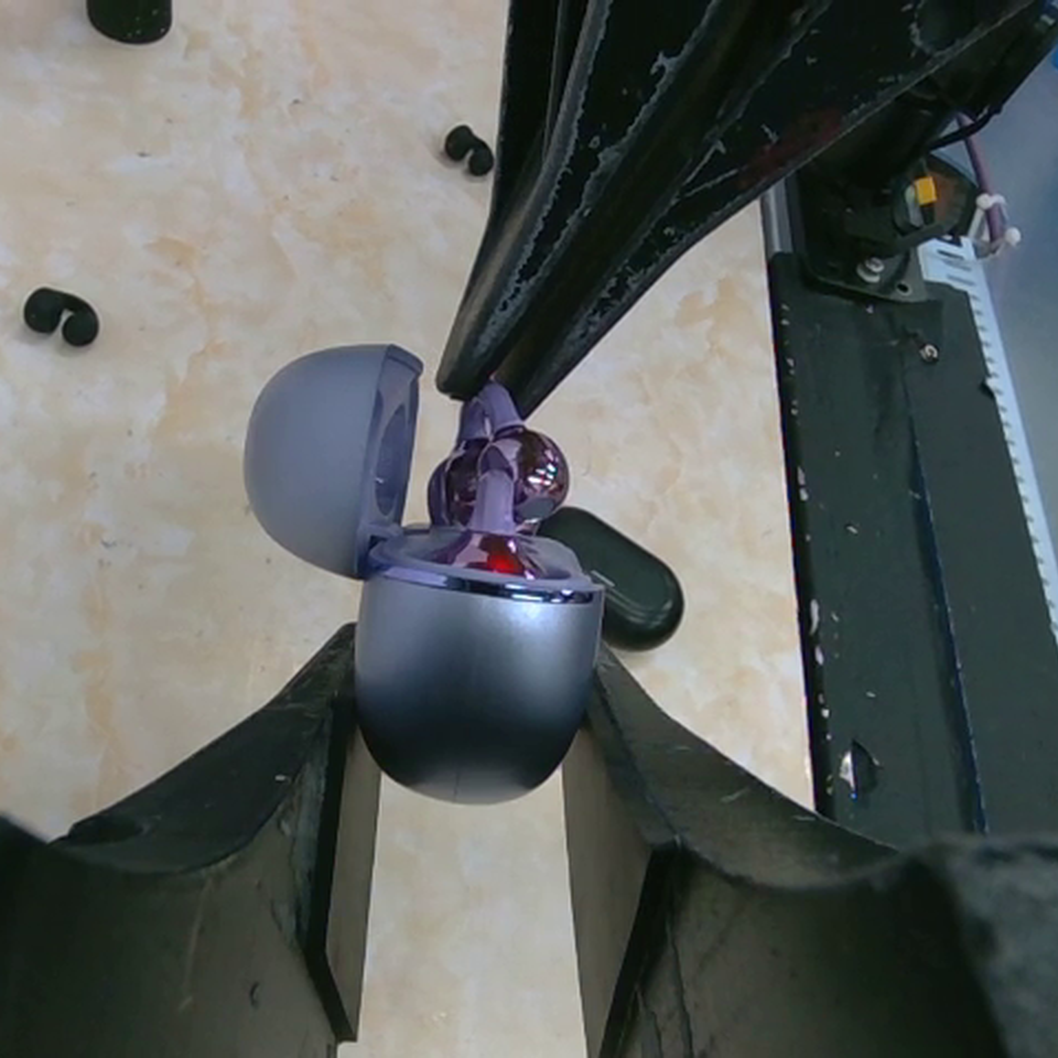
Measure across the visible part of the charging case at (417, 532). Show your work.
Physical span: about 5.3 cm
Edge pixels: (328, 351), (542, 782)
Apparent span = sqrt((542 - 328)^2 + (782 - 351)^2) = 481 px
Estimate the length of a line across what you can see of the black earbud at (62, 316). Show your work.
Physical span: about 2.8 cm
Edge pixels: (25, 302), (97, 329)
Apparent span = sqrt((97 - 25)^2 + (329 - 302)^2) = 77 px
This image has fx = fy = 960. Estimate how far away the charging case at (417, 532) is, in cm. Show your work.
Distance from the camera = focal length * physical span / apparent span = 960 * 5.3 / 481 = 10.6 cm
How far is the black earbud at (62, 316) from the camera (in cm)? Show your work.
Distance from the camera = focal length * physical span / apparent span = 960 * 2.8 / 77 = 34.9 cm
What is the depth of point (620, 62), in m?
0.104
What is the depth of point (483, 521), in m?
0.105
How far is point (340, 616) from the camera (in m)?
0.336
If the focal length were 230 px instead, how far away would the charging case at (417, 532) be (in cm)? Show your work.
Distance from the camera = focal length * physical span / apparent span = 230 * 5.3 / 481 = 2.5 cm
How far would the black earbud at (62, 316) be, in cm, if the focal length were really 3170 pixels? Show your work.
Distance from the camera = focal length * physical span / apparent span = 3170 * 2.8 / 77 = 115.3 cm
